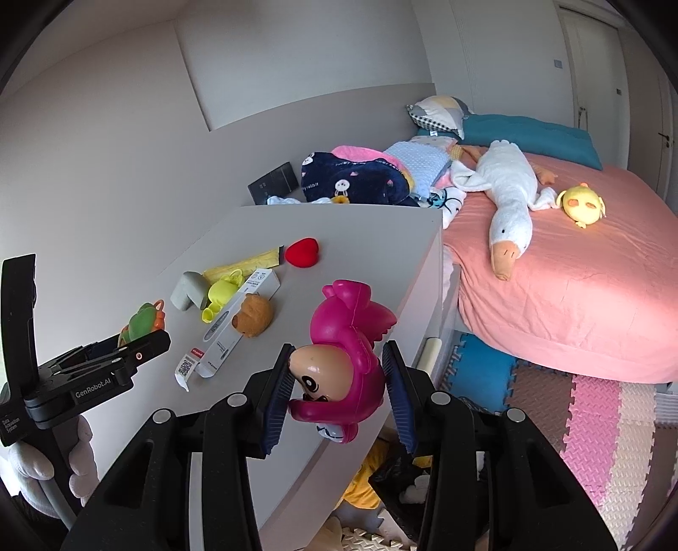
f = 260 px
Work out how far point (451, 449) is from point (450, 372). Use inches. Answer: 39.2 in.
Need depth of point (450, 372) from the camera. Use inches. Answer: 36.0 in.
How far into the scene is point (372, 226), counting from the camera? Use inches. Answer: 14.7 in.
